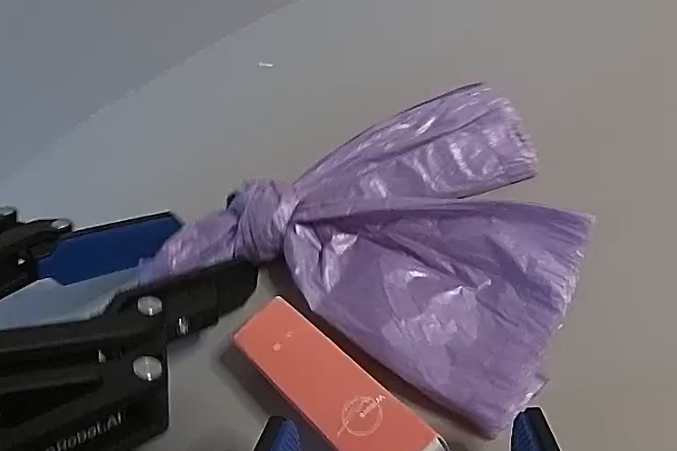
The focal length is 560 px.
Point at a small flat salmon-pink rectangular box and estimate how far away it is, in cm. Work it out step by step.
Position in the image: (338, 396)
Edges: (312, 427), (365, 371)
Size in the image = √((365 − 312)² + (427 − 371)²) = 77 px
Physical size ≈ 2.0 cm
Distance = focal length × physical size ÷ size in the image = 560 × 2.0 ÷ 77 = 14.5 cm
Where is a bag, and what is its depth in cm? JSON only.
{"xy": [430, 251], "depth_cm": 16.7}
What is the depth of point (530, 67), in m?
0.22
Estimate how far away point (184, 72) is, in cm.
29.5
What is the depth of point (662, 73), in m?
0.20
